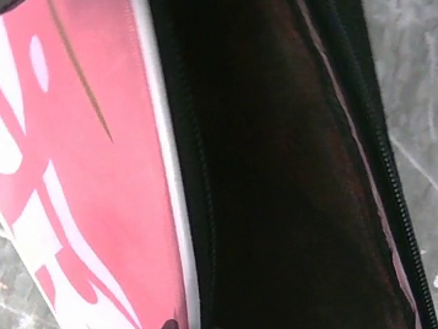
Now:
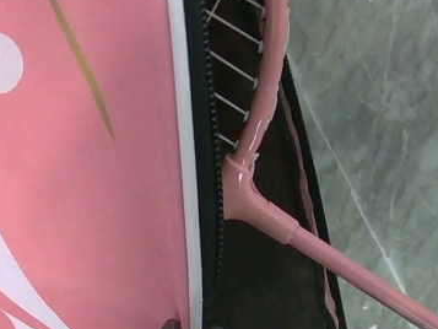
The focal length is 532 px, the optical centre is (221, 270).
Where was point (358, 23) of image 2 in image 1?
out of view
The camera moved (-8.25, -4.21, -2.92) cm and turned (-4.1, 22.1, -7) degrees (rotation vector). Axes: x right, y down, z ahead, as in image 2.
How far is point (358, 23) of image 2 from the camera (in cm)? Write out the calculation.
Match in image 1: out of view, so can't triangulate
Depth ≈ 25.4 cm
